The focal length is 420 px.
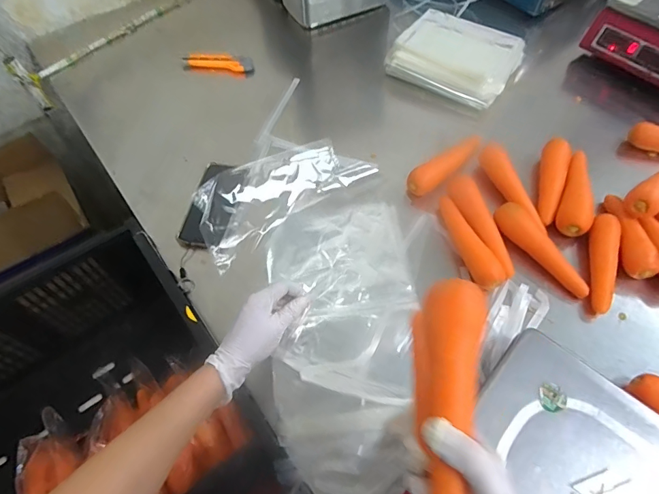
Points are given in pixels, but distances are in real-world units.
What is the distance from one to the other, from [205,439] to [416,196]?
489 mm

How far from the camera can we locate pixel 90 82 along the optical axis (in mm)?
956

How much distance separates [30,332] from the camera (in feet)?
2.178

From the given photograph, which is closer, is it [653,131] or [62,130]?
[653,131]

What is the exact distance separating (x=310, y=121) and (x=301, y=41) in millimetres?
196

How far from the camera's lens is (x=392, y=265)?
0.639m

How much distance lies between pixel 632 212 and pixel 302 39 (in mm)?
812

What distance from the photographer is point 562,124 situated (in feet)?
3.288

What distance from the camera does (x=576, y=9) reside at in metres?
1.076

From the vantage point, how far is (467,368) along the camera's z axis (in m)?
0.309

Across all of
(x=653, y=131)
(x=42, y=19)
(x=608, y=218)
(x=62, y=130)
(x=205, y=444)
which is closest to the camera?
(x=205, y=444)

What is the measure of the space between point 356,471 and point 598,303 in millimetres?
403

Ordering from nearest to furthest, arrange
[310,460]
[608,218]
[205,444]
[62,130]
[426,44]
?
[310,460] → [205,444] → [608,218] → [426,44] → [62,130]

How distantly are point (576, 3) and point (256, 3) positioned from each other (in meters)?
0.819

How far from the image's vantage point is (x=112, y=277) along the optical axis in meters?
0.689

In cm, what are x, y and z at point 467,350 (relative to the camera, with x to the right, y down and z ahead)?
(10.2, 7.6, 31.1)

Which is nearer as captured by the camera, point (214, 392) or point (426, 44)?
point (214, 392)

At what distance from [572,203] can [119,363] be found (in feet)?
2.667

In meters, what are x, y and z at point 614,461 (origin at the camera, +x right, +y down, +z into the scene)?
(0.274, 0.206, 0.405)

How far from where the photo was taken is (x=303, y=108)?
112.0 cm

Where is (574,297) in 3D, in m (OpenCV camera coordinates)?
(0.352, 0.072, 0.604)

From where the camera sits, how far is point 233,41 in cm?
106.6

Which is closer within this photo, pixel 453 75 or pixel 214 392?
pixel 214 392
